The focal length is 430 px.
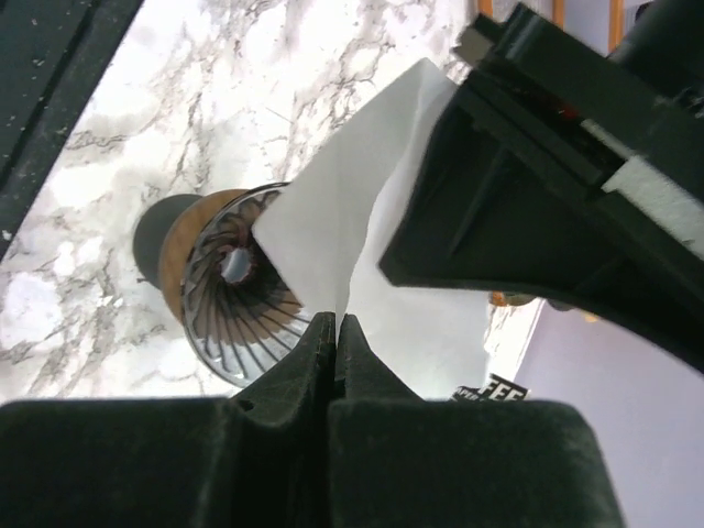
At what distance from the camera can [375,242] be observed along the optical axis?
16.0cm

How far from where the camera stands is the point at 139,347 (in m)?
0.375

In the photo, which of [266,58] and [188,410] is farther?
[266,58]

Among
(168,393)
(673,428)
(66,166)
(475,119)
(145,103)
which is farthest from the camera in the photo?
(673,428)

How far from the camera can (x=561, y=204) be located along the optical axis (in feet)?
0.367

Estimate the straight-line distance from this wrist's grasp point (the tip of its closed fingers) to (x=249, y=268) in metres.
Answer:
0.156

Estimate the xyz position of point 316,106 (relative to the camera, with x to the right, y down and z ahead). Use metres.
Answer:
(-0.040, -0.163, 0.437)

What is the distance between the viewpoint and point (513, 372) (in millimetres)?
746

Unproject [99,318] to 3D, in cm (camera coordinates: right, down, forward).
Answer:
(-21.1, 4.2, 35.3)

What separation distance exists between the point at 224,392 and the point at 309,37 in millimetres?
361

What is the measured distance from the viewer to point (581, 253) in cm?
11.0

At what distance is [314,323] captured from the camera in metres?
0.128

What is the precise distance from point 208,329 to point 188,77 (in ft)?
0.819

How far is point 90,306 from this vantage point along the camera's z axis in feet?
1.140

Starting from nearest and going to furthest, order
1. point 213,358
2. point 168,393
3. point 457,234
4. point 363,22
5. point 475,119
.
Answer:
point 475,119 → point 457,234 → point 213,358 → point 168,393 → point 363,22

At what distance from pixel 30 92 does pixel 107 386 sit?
0.235 metres

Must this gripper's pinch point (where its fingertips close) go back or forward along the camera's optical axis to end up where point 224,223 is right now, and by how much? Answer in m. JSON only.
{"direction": "forward", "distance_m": 0.060}

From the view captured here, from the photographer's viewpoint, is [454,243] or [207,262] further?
[207,262]

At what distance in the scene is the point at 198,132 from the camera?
374mm

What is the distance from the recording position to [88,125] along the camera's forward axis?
32.6cm

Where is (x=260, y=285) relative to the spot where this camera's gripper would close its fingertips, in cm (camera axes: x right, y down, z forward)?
(-5.7, -0.7, 13.6)

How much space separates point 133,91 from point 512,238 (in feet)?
1.100

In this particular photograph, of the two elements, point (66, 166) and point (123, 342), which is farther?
point (123, 342)

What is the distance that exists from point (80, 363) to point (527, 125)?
0.380m

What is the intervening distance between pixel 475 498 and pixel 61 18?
1.327 ft

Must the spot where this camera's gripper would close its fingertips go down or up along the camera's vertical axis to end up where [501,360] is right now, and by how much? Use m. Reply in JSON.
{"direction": "down", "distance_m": 0.135}

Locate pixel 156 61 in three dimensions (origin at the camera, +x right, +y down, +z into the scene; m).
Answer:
(-0.161, -0.167, 0.345)
